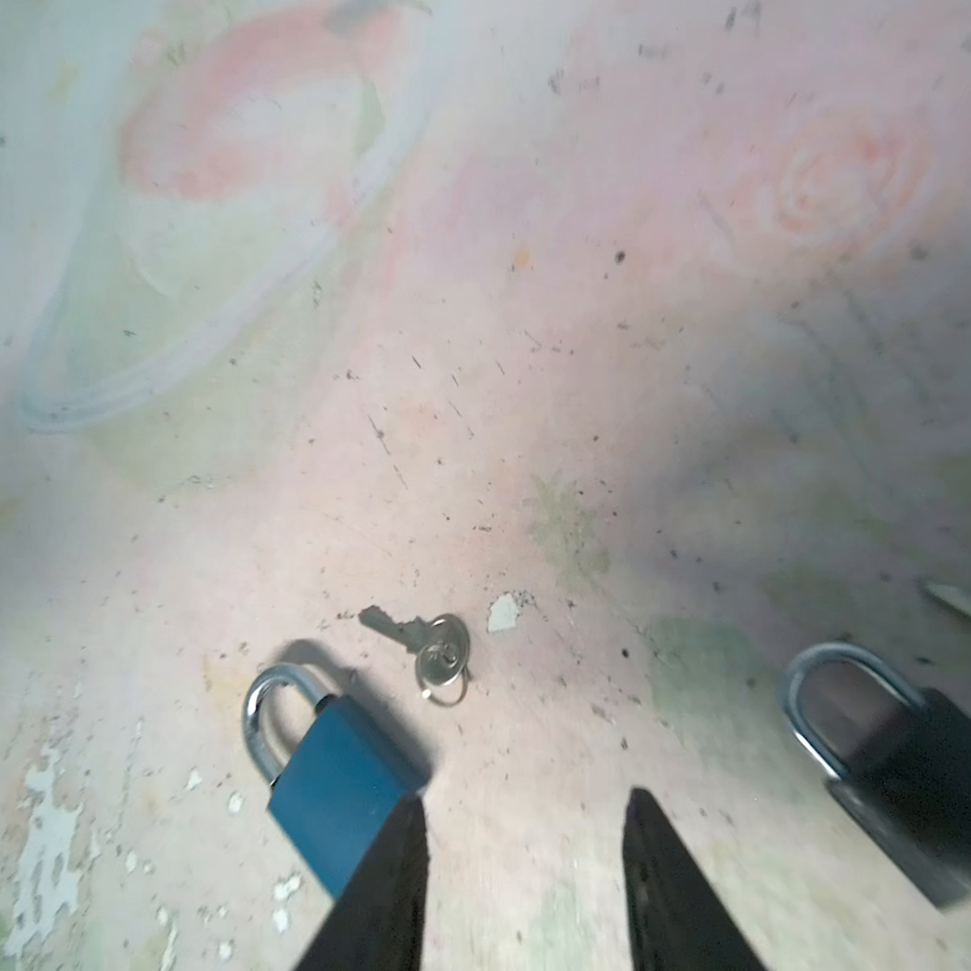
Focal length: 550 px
Would a gripper entering from the left border of the photo reach the silver shackle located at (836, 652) sooner than one entering from the right border?
A. yes
B. no
-> B. no
If the camera image were accidentally flipped horizontally once, which side of the gripper would the silver shackle be on, right or left?
A. right
B. left
-> B. left
Is the padlock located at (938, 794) in the direction the gripper goes when it moves right in the camera image?
A. no
B. yes
-> B. yes
